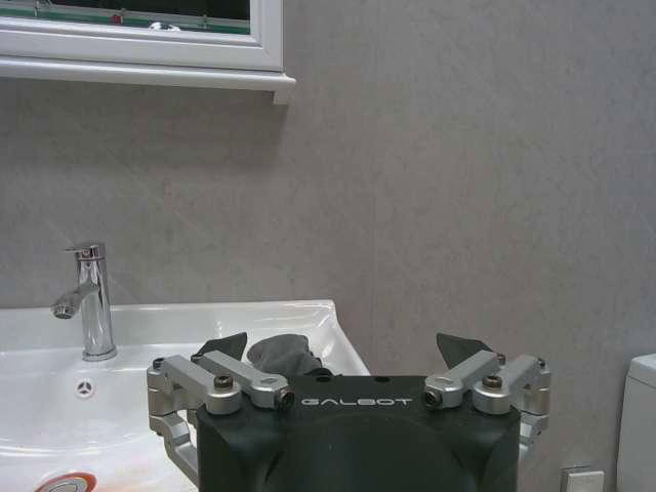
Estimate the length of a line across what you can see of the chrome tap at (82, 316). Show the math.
Real size ≈ 19.0 cm
Edge pixels: (74, 246), (87, 360)
Apparent size = √((87 - 74)² + (360 - 246)²) = 115 px
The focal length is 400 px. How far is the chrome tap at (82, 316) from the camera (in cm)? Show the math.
Depth = focal length × real size / apparent size = 400 × 19.0 / 115 = 66.1 cm
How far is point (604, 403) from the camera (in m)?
0.912
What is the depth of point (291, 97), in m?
0.728
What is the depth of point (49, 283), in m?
0.698
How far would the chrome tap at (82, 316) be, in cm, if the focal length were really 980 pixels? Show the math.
Depth = focal length × real size / apparent size = 980 × 19.0 / 115 = 161.9 cm
